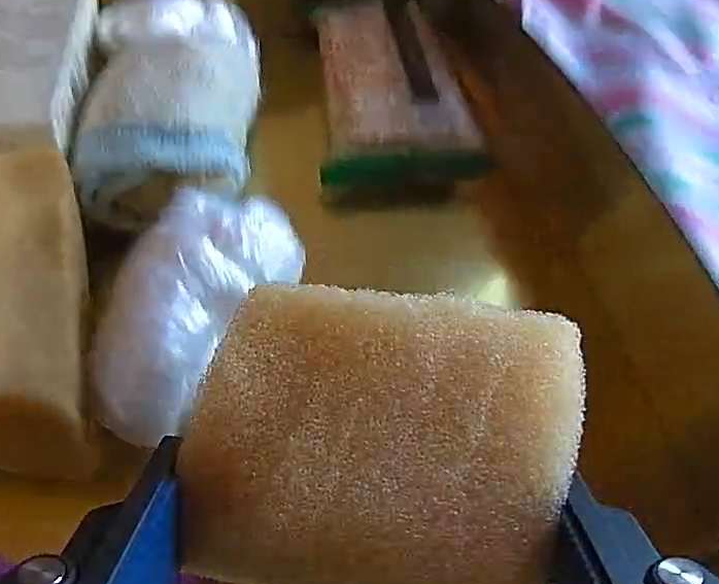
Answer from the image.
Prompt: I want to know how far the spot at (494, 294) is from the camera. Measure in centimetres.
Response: 21.1 cm.

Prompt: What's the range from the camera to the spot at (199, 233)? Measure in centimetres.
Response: 15.4 cm.

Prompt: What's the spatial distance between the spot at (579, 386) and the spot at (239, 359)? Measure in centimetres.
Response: 5.8 cm.

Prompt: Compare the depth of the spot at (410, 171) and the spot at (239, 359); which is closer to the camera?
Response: The spot at (239, 359).

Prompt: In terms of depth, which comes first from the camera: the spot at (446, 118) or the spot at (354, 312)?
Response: The spot at (354, 312).

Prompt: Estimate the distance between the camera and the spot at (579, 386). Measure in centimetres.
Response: 10.3 cm.

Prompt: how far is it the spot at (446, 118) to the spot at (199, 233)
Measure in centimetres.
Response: 10.1 cm.

